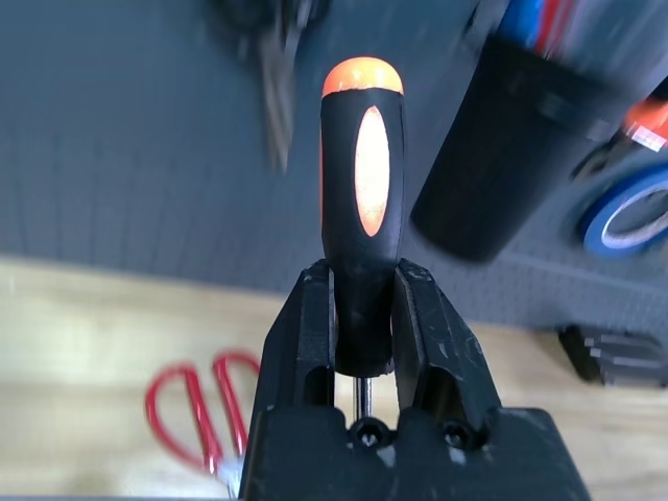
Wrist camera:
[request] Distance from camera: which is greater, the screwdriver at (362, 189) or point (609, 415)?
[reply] point (609, 415)
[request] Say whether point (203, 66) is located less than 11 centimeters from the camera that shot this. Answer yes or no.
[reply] no
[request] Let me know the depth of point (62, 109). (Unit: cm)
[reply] 25.5 centimeters
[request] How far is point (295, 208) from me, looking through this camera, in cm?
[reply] 34.4 centimeters
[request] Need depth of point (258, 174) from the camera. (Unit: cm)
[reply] 31.3 centimeters
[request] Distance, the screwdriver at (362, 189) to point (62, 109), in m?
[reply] 0.240 meters
